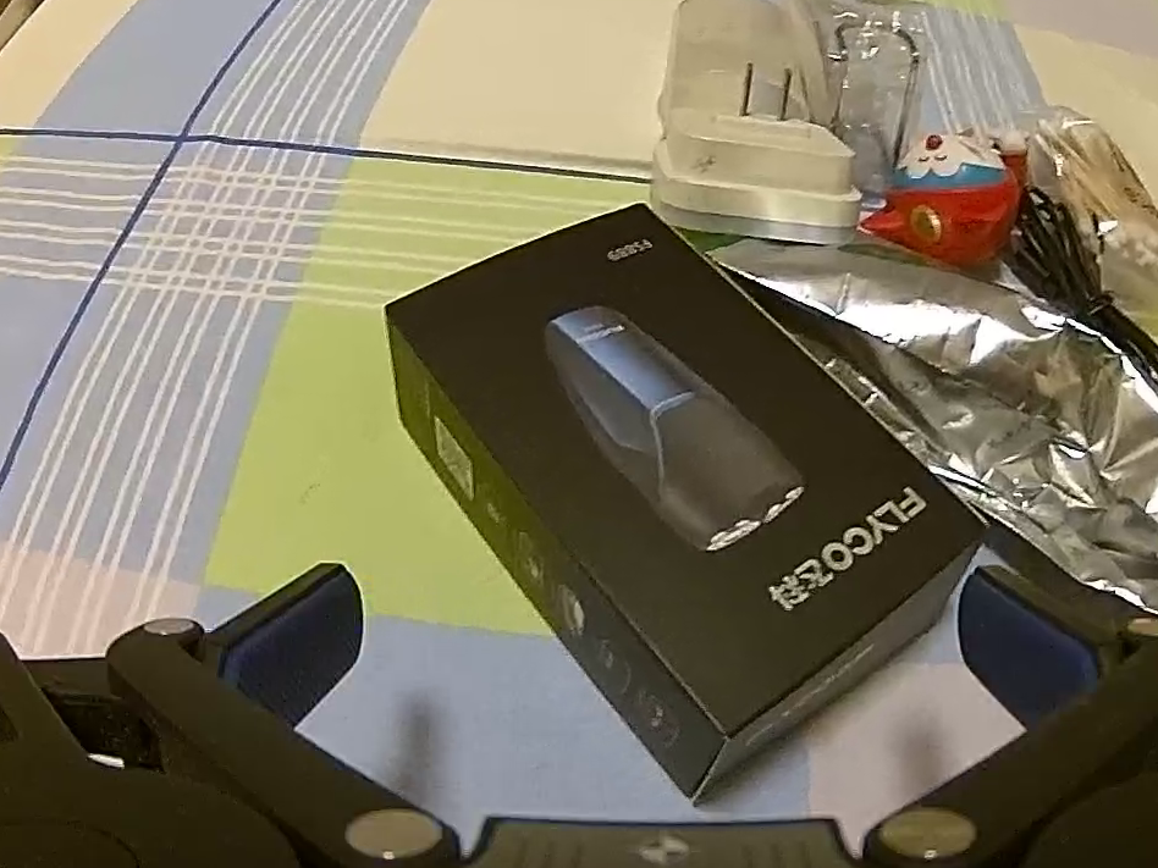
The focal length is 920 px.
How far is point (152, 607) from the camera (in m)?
0.197
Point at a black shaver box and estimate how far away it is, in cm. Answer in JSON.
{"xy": [672, 481], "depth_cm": 18.8}
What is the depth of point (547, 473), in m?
0.186
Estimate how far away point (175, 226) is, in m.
0.282
